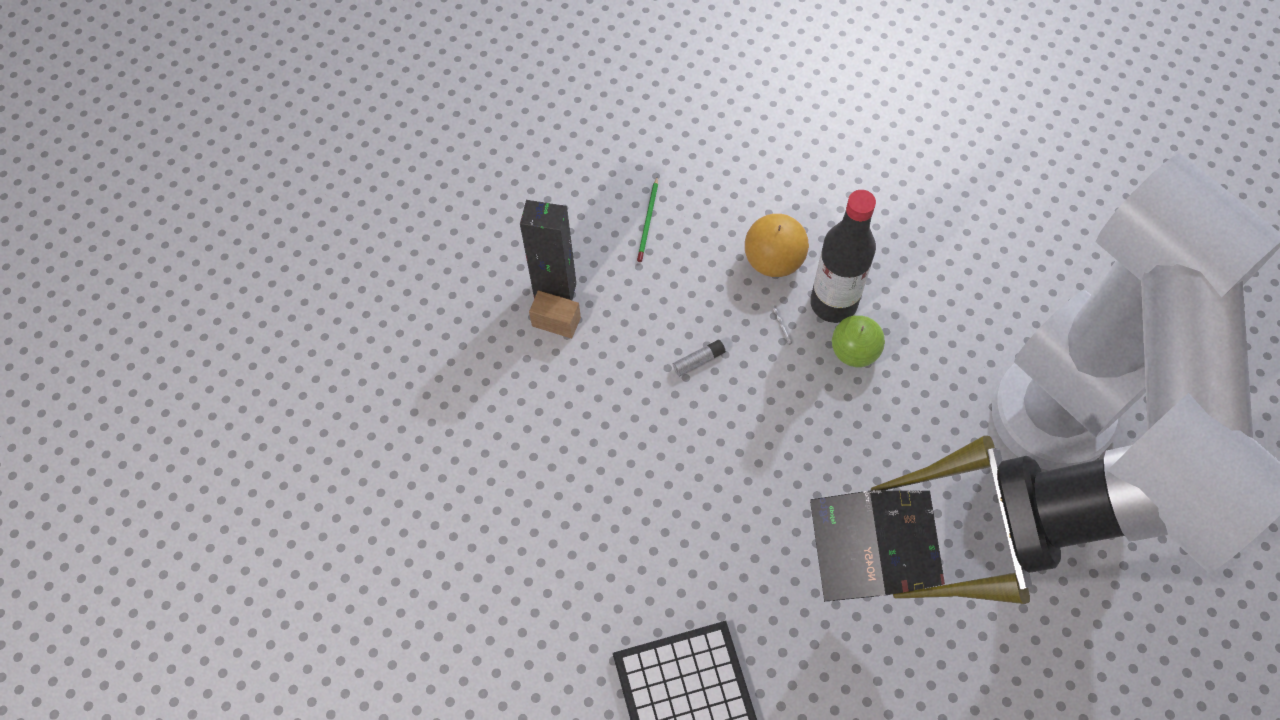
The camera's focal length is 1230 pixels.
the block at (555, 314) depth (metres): 1.49
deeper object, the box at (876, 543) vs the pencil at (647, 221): pencil
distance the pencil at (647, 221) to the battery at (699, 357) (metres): 0.21
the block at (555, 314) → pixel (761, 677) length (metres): 0.49
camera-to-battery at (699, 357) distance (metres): 1.49
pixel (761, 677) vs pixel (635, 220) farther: pixel (635, 220)
